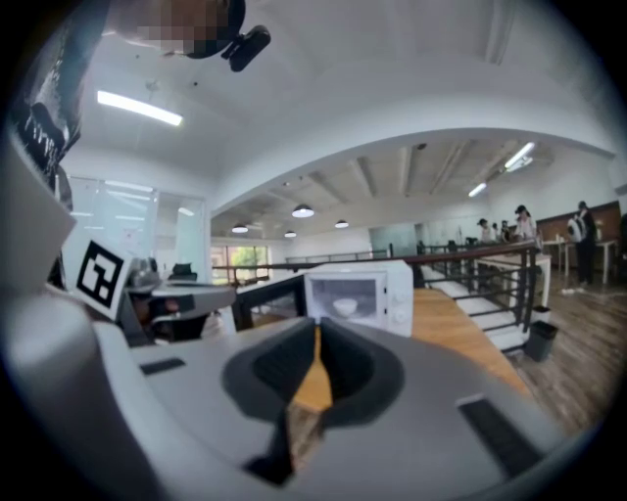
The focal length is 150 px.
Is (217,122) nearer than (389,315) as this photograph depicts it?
No

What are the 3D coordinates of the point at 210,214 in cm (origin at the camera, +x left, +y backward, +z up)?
(220.1, -265.4, 65.0)

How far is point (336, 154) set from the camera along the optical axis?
142.1 centimetres

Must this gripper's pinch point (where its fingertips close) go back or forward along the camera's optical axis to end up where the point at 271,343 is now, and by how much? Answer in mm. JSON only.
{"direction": "back", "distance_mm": 41}

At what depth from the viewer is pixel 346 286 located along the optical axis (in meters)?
0.60

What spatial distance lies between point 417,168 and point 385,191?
5.148 feet

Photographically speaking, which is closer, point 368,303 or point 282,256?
point 368,303

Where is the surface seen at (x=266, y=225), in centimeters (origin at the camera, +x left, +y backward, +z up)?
(199.5, -579.2, 83.3)

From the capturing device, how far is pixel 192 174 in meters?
2.30

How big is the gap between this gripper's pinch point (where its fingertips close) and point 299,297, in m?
0.51

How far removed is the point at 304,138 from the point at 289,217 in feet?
14.85

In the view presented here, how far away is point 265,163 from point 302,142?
64.5 centimetres

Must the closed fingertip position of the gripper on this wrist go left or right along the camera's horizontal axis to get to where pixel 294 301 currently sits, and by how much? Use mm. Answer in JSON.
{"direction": "left", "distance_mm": 80}

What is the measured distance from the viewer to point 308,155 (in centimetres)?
158.2

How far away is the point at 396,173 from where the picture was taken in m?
3.83

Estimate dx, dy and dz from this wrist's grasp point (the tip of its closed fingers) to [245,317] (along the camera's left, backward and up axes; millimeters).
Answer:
(177, -234, -133)

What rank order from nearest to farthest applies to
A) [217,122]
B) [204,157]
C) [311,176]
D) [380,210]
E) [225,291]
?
[225,291]
[217,122]
[204,157]
[311,176]
[380,210]

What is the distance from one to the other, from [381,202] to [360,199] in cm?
83.2

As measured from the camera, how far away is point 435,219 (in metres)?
4.14

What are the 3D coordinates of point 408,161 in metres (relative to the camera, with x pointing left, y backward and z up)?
(-2.316, -3.083, 2.126)

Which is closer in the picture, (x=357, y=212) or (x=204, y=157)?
(x=204, y=157)

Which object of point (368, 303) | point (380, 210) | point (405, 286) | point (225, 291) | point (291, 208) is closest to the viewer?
point (225, 291)

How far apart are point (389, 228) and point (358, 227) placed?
1164mm

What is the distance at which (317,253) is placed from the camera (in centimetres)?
604.1

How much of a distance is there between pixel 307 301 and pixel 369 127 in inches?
66.57

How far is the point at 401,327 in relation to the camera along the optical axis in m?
0.42

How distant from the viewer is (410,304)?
41.2 centimetres
